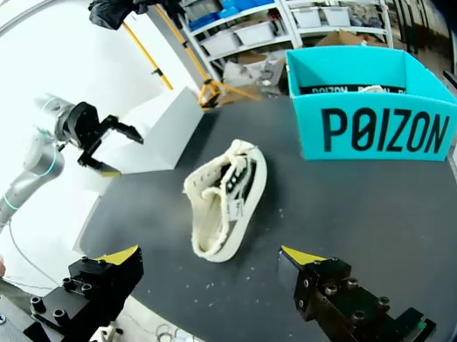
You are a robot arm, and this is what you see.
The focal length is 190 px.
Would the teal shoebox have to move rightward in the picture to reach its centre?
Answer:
No
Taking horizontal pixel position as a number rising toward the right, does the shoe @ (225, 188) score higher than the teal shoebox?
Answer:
No
